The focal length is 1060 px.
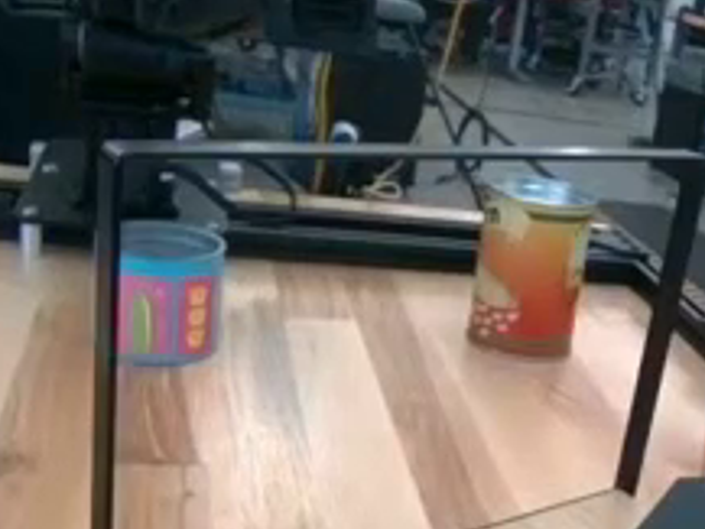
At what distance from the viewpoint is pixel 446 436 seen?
545mm

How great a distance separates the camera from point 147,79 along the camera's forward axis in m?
0.72

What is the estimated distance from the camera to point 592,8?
5.14m

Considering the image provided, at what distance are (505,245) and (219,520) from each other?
0.893 ft

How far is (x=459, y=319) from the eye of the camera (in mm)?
710

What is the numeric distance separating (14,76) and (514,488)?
865mm

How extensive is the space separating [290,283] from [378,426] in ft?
0.69

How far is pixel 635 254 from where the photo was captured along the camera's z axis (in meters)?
0.84

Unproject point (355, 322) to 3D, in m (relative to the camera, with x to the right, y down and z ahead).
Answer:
(0.005, 0.038, 0.685)

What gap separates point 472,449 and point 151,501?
15.9cm

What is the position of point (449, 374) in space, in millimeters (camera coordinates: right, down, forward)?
(58, 65, 620)

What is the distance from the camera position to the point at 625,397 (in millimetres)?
610

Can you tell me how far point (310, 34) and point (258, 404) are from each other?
188 mm

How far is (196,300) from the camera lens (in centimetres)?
59.2

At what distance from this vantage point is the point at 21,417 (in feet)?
1.71

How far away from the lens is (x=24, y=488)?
18.25 inches

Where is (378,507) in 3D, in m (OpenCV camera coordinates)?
(0.012, 0.108, 0.472)

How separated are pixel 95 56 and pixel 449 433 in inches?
12.95
